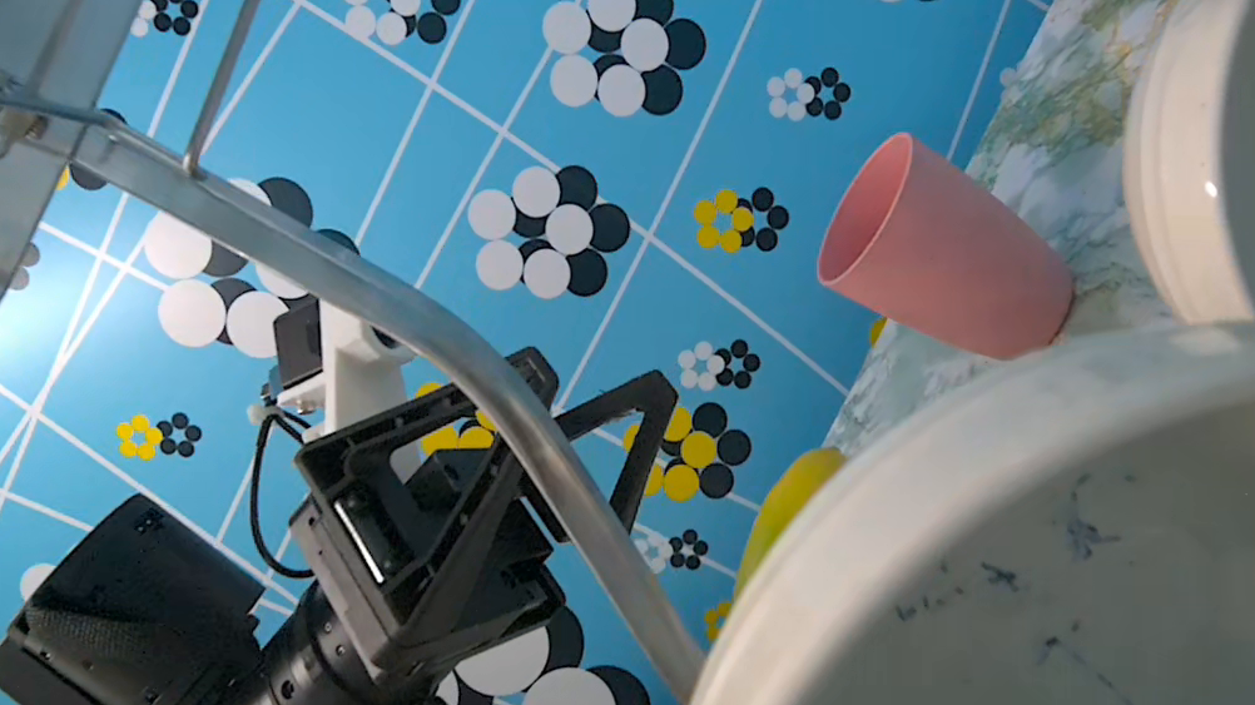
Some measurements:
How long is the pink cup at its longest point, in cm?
12.1 cm

